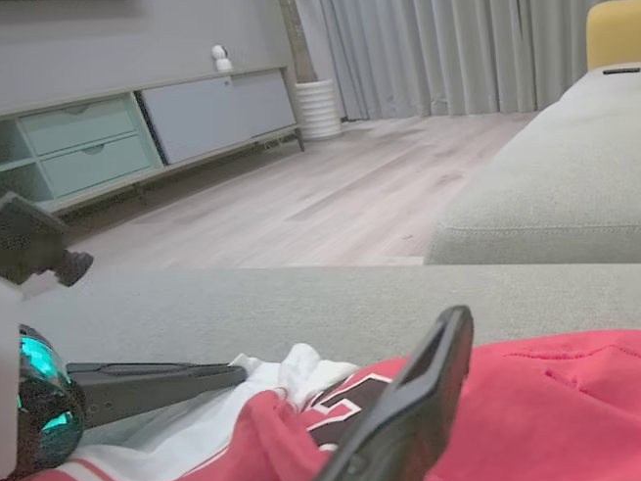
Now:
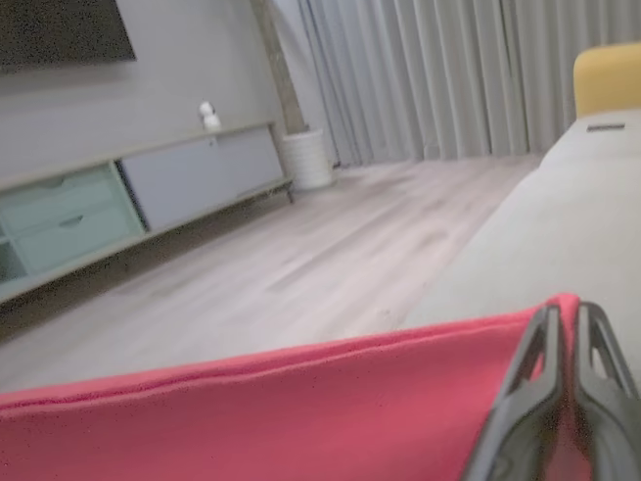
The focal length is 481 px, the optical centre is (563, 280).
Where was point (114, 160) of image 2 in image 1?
[134, 91]
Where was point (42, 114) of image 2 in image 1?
[62, 44]
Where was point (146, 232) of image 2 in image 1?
[165, 165]
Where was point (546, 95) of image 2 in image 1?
[556, 52]
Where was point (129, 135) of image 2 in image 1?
[144, 72]
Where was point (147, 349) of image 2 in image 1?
[176, 265]
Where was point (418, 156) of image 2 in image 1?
[425, 111]
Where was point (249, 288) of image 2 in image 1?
[270, 218]
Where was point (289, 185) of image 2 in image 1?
[299, 133]
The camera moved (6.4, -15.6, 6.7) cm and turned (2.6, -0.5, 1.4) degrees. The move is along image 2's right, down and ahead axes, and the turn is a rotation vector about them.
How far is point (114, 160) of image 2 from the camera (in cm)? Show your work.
Same point in image 1: (134, 91)
Lens distortion: too large to triangulate
Depth ≈ 188.7 cm
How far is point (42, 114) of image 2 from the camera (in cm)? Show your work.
Same point in image 1: (62, 44)
Lens distortion: too large to triangulate
Depth ≈ 189.0 cm
